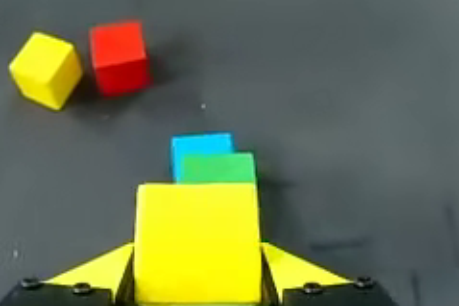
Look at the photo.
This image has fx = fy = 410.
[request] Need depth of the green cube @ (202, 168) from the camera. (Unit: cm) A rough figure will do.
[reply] ~16 centimetres
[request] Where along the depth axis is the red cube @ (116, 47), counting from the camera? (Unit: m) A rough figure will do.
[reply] ~0.23 metres
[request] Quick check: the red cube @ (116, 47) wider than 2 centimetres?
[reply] Yes
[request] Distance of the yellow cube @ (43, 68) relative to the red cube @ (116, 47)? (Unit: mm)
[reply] ~44 millimetres
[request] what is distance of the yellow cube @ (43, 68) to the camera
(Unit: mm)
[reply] ~218 millimetres
